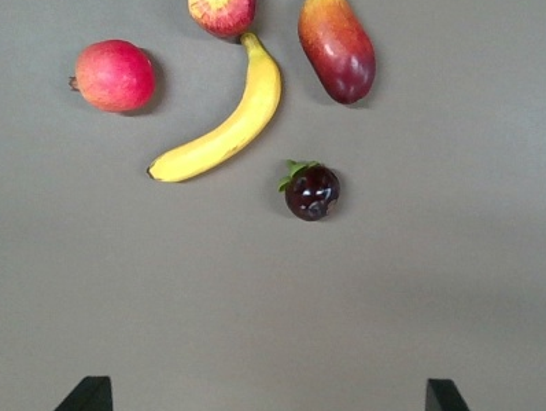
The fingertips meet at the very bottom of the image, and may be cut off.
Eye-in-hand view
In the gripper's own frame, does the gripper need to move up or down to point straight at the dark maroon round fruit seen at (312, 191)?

up

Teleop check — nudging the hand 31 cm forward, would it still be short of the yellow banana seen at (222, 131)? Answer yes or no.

Yes

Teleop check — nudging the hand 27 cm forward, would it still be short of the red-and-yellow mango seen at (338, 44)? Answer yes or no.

Yes

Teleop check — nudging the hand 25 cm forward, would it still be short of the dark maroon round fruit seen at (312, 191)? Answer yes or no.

Yes

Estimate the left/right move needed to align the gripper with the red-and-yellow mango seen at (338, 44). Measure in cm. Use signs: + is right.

+4.6

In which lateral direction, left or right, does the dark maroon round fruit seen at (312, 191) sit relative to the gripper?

right

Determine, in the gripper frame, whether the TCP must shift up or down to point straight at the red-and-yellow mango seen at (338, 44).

up

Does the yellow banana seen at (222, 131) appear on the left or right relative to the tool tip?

left

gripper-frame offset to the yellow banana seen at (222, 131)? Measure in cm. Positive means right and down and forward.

-7.5, -10.5, +41.3

